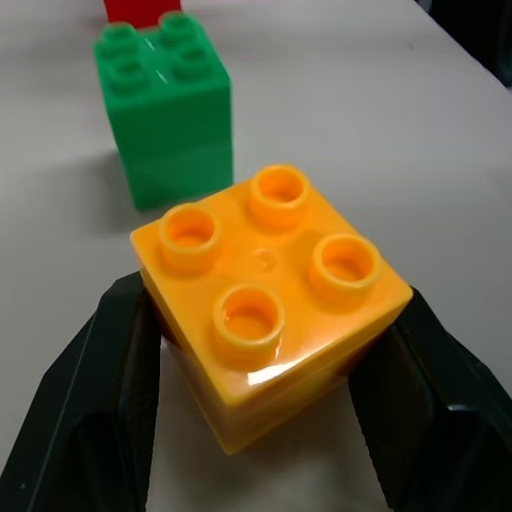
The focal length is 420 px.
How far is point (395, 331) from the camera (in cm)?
7.4
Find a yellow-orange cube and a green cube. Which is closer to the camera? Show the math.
Yellow-orange cube: at (270, 299), depth ≈ 6.5 cm
Green cube: at (168, 108), depth ≈ 10.1 cm
Comparison: 6.5 < 10.1
Closer to the camera: yellow-orange cube
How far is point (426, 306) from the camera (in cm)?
7.7
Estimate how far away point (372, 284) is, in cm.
6.6
